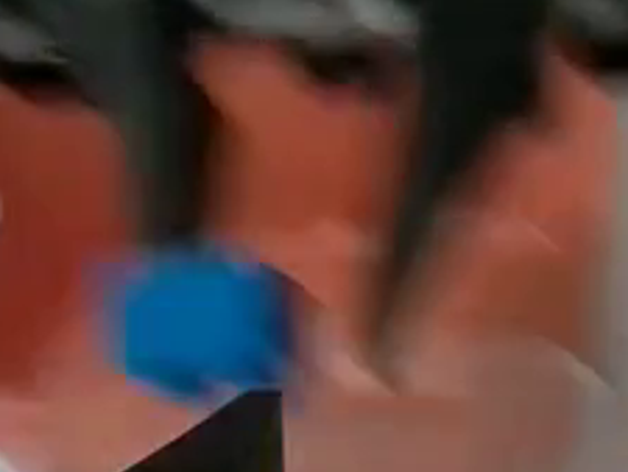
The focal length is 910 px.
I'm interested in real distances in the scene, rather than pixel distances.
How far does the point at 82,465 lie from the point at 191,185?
18.3 centimetres

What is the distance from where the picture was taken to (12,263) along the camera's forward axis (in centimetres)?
41.7

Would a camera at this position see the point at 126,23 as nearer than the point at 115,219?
Yes

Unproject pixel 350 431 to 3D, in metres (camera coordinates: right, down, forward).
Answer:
(0.012, 0.065, 0.299)

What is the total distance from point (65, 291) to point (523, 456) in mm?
241

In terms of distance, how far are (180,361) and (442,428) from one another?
14.5cm

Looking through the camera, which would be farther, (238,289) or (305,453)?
(305,453)

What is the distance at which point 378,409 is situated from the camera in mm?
287

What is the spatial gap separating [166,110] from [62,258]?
27.9 cm

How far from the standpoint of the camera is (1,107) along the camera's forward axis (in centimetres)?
42.3

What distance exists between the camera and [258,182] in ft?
1.520

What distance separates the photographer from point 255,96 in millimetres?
439

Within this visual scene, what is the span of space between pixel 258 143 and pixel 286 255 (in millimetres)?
57

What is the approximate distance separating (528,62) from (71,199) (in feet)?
1.033

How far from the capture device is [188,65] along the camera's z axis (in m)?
0.194

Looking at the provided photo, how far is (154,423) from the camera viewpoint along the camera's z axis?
0.989ft

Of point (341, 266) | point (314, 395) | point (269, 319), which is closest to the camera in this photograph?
point (269, 319)

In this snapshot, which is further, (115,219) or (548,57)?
(115,219)

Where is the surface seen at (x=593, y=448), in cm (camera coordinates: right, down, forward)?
(10.4, 7.9, 32.8)

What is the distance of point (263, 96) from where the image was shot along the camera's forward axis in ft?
1.442

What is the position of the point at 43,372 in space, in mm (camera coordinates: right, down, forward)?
(-126, 64, 426)

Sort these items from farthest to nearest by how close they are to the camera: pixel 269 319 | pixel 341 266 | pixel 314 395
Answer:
pixel 341 266 > pixel 314 395 > pixel 269 319

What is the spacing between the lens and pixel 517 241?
41.7 cm
